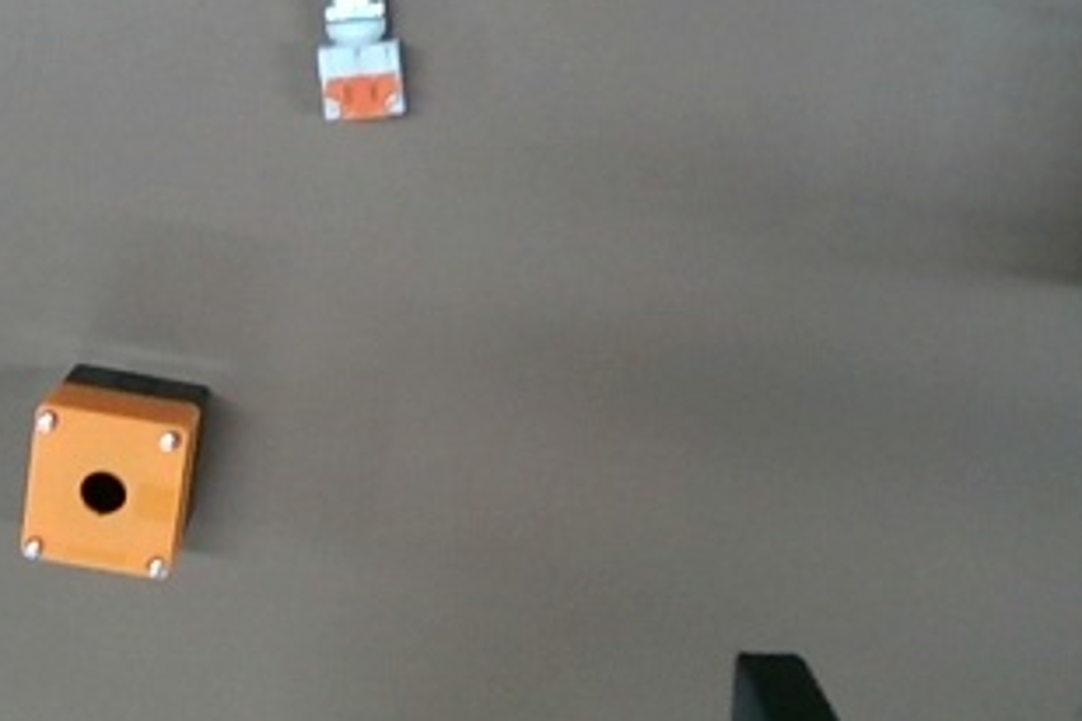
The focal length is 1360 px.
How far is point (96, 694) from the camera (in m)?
0.724
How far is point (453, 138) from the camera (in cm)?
66.1
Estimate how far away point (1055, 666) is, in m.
0.710
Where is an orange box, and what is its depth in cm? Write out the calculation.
Pixel: (113, 432)
Opposite edges: (29, 456), (191, 483)
Span in pixels = sqrt((191 - 29)^2 + (483 - 456)^2) = 164 px
Actual span ≈ 7.7 cm
Depth = focal length * actual span / span in pixels = 1360 * 7.7 / 164 = 63.9 cm
